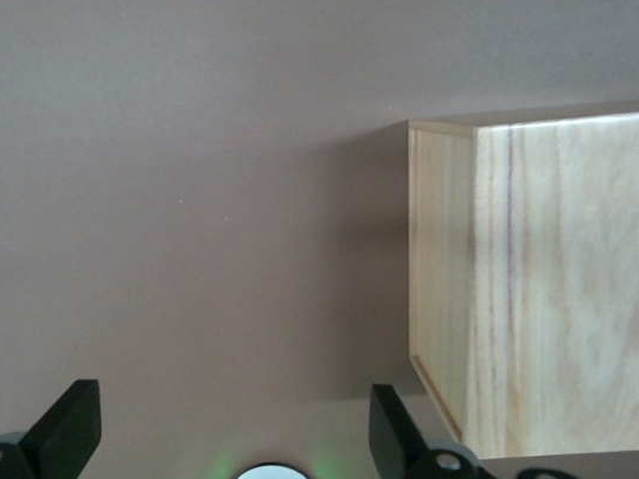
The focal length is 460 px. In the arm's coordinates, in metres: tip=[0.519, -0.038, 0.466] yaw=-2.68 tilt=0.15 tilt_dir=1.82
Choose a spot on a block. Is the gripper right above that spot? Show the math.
Block: at (525, 202)
Where the gripper would land: (267, 202)
Error right in the image ≈ 0.233 m
Error up in the image ≈ 0.030 m
Image right, in the arm's axes = (cos(yaw), sin(yaw)) = (cos(-2.68), sin(-2.68)) = (-0.895, -0.445)
Image up, in the arm's axes = (-sin(yaw), cos(yaw)) = (0.445, -0.895)
Move = error right × image right + error up × image up = 0.233 × (-0.895, -0.445) + 0.030 × (0.445, -0.895) = (-0.195, -0.131) m
Target = tip + move = (0.519, -0.038) + (-0.195, -0.131) = (0.324, -0.169) m
Distance to move = √((-0.195)² + (-0.131)²) = 0.235 m
Lined up (within 0.02 m)? 0.235 ≥ 0.02, so no
